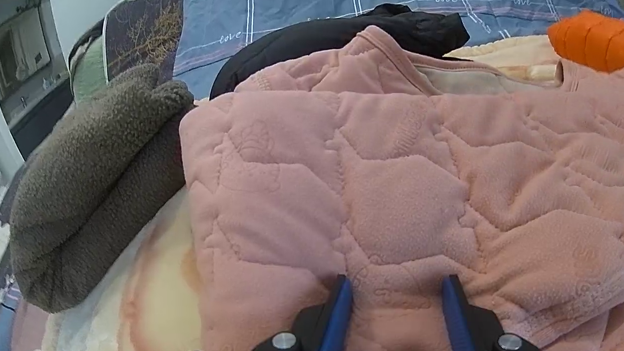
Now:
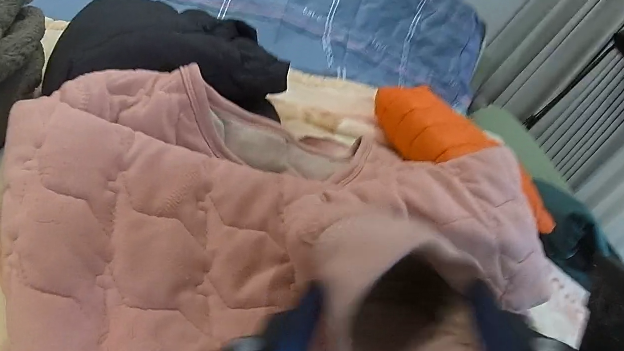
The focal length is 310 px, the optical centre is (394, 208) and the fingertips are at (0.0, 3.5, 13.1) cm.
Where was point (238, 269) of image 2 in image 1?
[504, 184]
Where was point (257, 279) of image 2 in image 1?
[527, 189]
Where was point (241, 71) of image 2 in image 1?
[418, 30]
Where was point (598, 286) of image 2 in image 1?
out of view
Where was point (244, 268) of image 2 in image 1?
[510, 181]
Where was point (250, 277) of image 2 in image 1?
[519, 190]
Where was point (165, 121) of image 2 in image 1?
[365, 77]
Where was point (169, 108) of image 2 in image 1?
[365, 66]
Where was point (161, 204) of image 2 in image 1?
[395, 145]
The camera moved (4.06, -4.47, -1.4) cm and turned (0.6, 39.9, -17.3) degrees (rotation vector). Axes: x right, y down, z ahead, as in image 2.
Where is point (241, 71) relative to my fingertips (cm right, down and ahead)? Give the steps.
Same point in image 1: (418, 30)
Lens distortion: too large to triangulate
Estimated depth ≈ 23.5 cm
Right of the camera ≈ -13.9 cm
Down from the camera ≈ -12.3 cm
From the fingertips = (right, down, depth) - fingertips = (-13.9, -12.3, 23.5) - (0.0, 3.5, 13.1) = (-13.9, -15.8, 10.4) cm
Would closing now pinch that exact spot? no
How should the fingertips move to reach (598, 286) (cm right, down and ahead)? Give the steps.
Same point in image 1: out of view, so can't triangulate
Estimated depth ≈ 13.0 cm
Right of the camera ≈ 10.5 cm
Down from the camera ≈ 4.0 cm
From the fingertips = (right, down, depth) - fingertips = (10.5, 4.0, 13.0) - (0.0, 3.5, 13.1) = (10.5, 0.5, -0.1) cm
Would closing now pinch that exact spot? no
